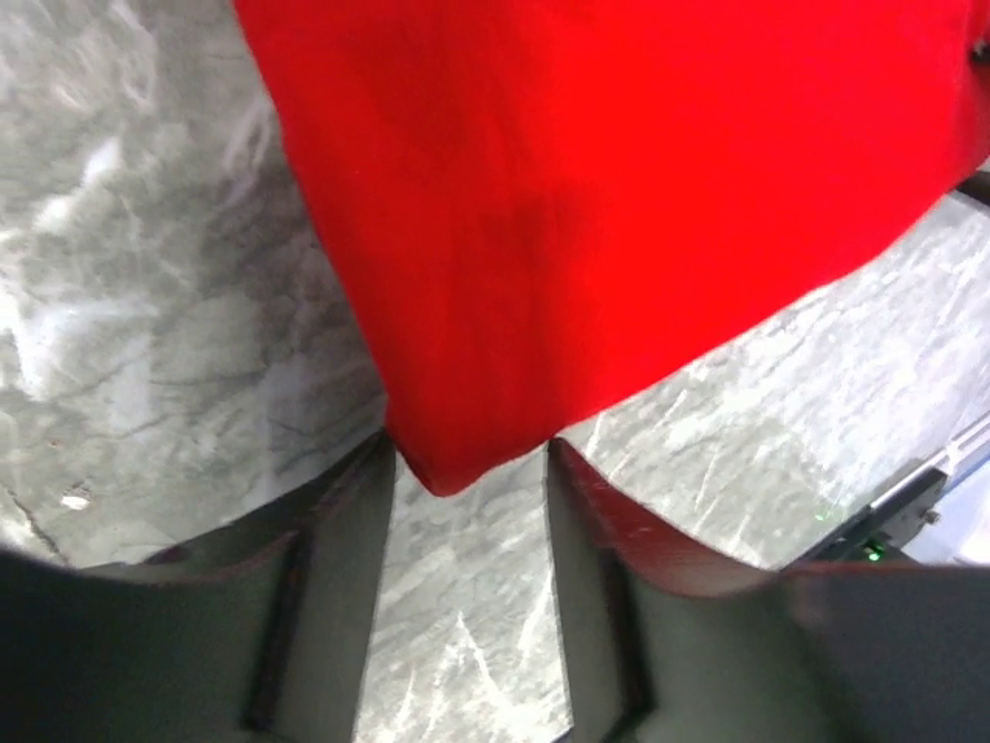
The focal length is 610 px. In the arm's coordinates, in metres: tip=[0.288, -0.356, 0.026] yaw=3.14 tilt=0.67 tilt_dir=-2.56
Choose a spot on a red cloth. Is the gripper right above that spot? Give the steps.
Red cloth: at (565, 194)
Spot straight below the gripper: (468, 447)
Gap right in the picture ≈ 0.028 m
Gap up in the picture ≈ 0.057 m
Picture right, in the arm's axes = (cos(yaw), sin(yaw)) = (cos(3.14), sin(3.14)) = (-1.000, 0.002)
Picture up, in the arm's axes = (-sin(yaw), cos(yaw)) = (-0.002, -1.000)
Move = gap right × picture right + gap up × picture up = 0.028 × (-1.000, 0.002) + 0.057 × (-0.002, -1.000) = (-0.028, -0.057) m
Target = tip + move = (0.288, -0.356) + (-0.028, -0.057) = (0.260, -0.413) m
Distance to move = √((-0.028)² + (-0.057)²) = 0.064 m
Lined up (within 0.02 m)? 0.064 ≥ 0.02, so no
